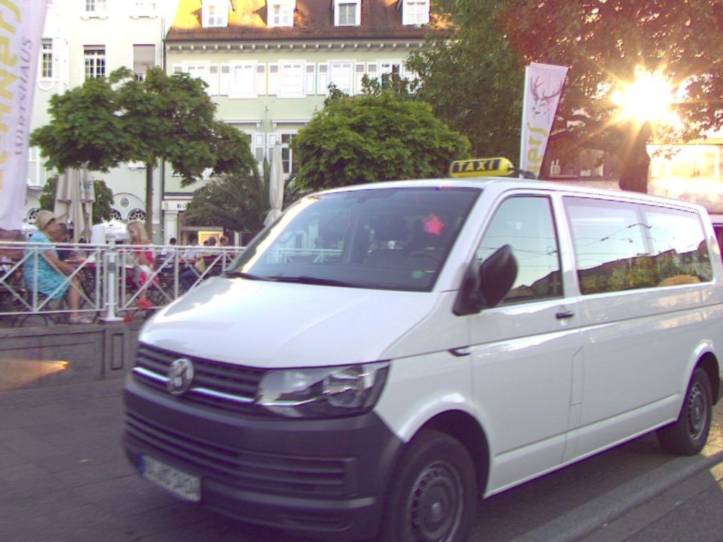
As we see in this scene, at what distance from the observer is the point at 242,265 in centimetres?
424

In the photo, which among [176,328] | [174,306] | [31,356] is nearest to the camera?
[176,328]

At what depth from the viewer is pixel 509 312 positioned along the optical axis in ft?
12.3

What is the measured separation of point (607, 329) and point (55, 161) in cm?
634

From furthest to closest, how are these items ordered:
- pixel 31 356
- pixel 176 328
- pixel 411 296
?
1. pixel 31 356
2. pixel 176 328
3. pixel 411 296

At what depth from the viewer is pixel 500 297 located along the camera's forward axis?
12.4 ft

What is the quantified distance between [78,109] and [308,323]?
572 centimetres

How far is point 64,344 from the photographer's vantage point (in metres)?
6.83

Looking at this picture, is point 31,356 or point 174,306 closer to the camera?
point 174,306

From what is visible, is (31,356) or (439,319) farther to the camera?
(31,356)

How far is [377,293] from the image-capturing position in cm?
336

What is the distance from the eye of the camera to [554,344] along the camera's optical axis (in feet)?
13.3

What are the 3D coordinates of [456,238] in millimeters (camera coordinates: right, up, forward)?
(457, 158, 3636)

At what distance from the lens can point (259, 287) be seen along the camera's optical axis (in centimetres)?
369

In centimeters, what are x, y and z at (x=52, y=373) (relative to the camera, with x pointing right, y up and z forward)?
(-313, -101, 673)

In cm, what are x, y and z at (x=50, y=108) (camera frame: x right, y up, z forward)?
(-380, 192, 807)

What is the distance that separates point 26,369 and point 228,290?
12.7 ft

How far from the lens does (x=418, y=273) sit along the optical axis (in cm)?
343

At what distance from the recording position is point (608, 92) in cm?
2537

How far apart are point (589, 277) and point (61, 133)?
19.4 feet

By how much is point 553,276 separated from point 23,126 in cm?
538

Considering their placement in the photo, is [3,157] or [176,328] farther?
[3,157]

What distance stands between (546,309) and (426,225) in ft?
4.18
